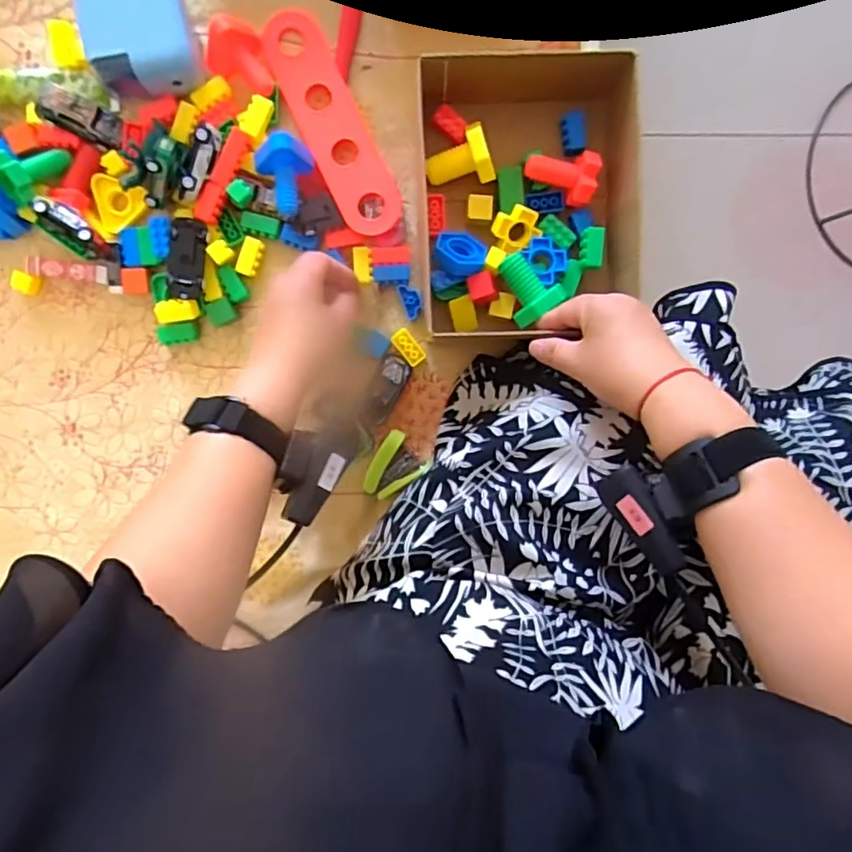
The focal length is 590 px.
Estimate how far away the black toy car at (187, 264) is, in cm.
49.9
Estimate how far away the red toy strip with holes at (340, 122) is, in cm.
50.5
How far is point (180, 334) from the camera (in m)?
0.51
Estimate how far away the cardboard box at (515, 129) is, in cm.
48.6
